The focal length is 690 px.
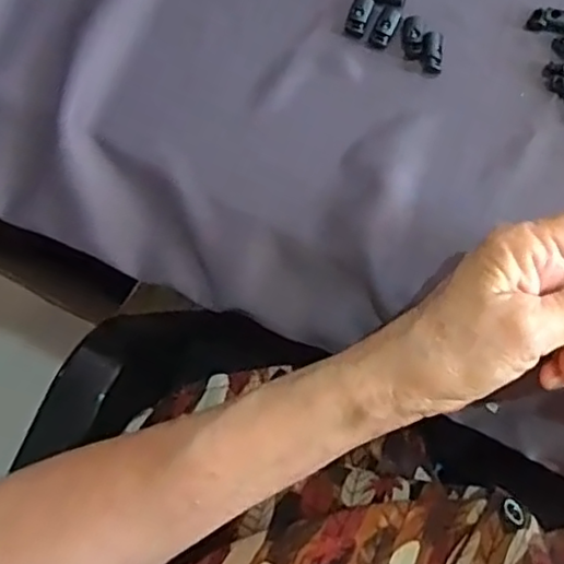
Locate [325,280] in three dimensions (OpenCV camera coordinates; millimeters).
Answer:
(23, -2, 341)

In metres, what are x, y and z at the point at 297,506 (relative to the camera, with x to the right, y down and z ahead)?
(0.012, 0.106, 0.358)

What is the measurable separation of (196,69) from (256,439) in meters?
0.184

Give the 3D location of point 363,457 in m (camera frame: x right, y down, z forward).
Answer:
(0.050, 0.099, 0.414)

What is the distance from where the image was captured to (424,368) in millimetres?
263

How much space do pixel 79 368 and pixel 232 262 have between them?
0.105 m

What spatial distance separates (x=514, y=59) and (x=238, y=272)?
0.572ft

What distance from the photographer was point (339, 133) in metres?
0.334

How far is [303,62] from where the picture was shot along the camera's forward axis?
13.59 inches

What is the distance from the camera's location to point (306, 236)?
1.106 feet

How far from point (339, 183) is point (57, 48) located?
0.162m

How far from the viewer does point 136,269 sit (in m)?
0.375

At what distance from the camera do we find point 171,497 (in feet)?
0.990

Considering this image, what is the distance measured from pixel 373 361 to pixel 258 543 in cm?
11.0

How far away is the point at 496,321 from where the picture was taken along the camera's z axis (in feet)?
0.836

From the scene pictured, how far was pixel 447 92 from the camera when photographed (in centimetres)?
32.9

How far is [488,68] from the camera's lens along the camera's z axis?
12.82 inches
